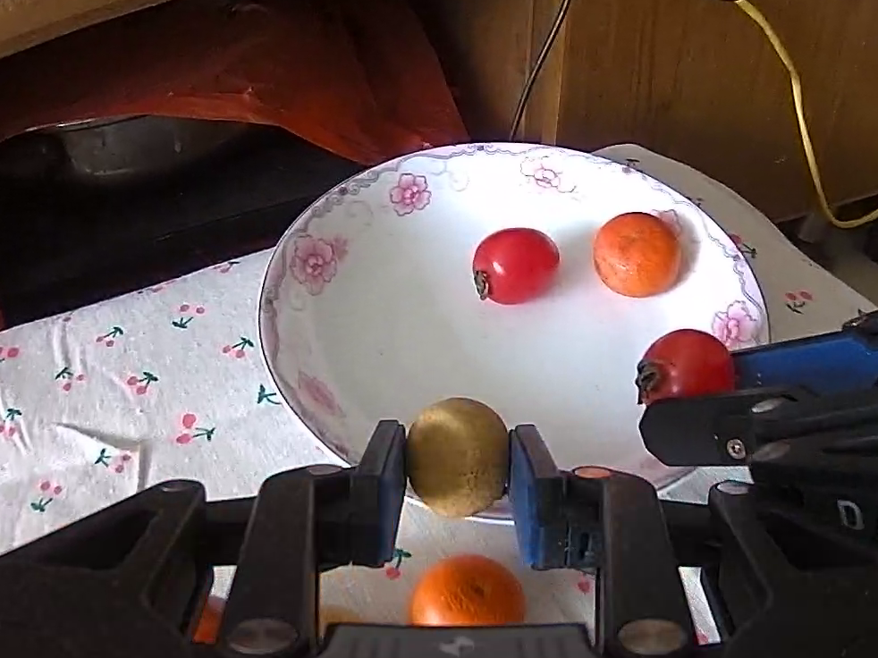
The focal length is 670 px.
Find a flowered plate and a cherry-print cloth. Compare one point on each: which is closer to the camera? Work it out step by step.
Flowered plate: pixel (373, 318), depth ≈ 25.5 cm
Cherry-print cloth: pixel (120, 411), depth ≈ 22.4 cm
Depths: 22.4 < 25.5
Closer to the camera: cherry-print cloth
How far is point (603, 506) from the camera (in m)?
0.10
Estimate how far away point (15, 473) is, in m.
0.20
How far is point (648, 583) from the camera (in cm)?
7.2
